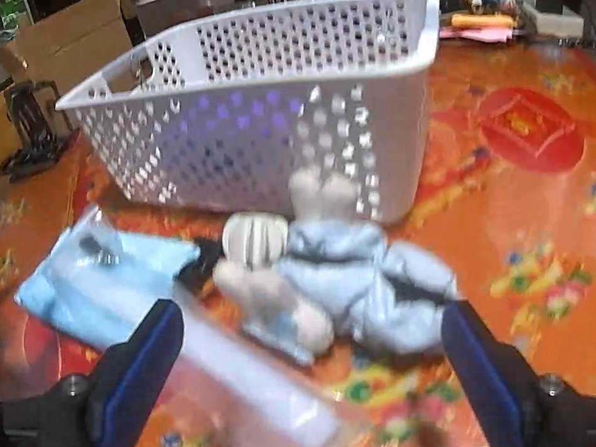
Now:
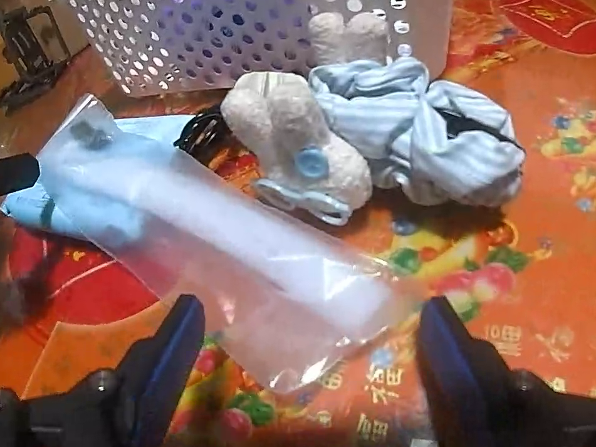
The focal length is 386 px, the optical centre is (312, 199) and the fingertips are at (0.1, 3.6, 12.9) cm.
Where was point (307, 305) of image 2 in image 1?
[278, 428]
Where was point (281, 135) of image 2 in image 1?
[259, 304]
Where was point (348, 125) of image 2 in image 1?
[314, 293]
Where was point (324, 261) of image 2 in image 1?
[291, 397]
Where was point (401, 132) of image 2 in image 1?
[357, 300]
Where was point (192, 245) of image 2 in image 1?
[185, 369]
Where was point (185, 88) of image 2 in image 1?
[181, 204]
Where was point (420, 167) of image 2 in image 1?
[371, 329]
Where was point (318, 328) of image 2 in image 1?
[286, 445]
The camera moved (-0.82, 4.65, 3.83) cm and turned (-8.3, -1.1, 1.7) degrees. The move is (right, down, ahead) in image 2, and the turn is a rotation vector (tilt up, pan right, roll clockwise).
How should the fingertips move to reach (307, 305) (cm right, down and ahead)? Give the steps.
Match in image 1: (278, 428)
Lens distortion: too large to triangulate
Depth ≈ 13.5 cm
Right of the camera = (x - centre x) × depth / focal length = (307 - 312) × 13.5 / 386 = -0.2 cm
Down from the camera = (y - centre y) × depth / focal length = (305 - 199) × 13.5 / 386 = 3.7 cm
From the fingertips = (right, down, depth) - fingertips = (-0.2, 3.7, 13.5) - (0.1, 3.6, 12.9) = (-0.3, 0.1, 0.6) cm
Would the fingertips close on that exact spot? maybe
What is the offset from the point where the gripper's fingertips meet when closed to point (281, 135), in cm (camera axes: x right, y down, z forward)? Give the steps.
Match in image 1: (259, 304)
Lens distortion: small
Corrected for the turn = (259, 304) rotated by (8.3, 1.1, -1.7) degrees = (270, 247)
Shift in y = 247 - 135 = 112 px
Pixels from centre = 247 - 199 = 48 px
Depth = (focal length × move down - pixels from centre × move ahead) / shift = (386 × 4.65 - 48 × 3.83) / 112 = (1794.9 - 183.84) / 112 = 1611.06 / 112 = 14.4 cm
Right of the camera = (x - centre x) × depth / focal length = (281 - 312) × 14.4 / 386 = -1.2 cm
Down from the camera = (y - centre y) × depth / focal length = (135 - 199) × 14.4 / 386 = -2.4 cm
From the fingertips = (right, down, depth) - fingertips = (-1.2, -2.4, 14.4) - (0.1, 3.6, 12.9) = (-1.3, -6.0, 1.5) cm
Would the fingertips close on that exact spot? no
